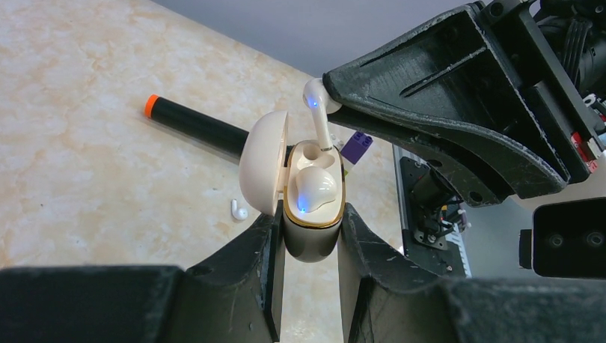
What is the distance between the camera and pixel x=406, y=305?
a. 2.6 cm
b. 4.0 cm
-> b. 4.0 cm
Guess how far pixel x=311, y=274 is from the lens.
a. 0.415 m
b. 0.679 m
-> a. 0.415 m
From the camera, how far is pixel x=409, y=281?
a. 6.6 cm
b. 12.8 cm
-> a. 6.6 cm
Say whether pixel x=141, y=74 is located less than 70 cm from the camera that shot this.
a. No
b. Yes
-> b. Yes
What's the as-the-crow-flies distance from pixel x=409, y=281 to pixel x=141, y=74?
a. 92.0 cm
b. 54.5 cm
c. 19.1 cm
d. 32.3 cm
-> b. 54.5 cm
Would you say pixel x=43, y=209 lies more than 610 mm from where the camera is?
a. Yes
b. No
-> b. No
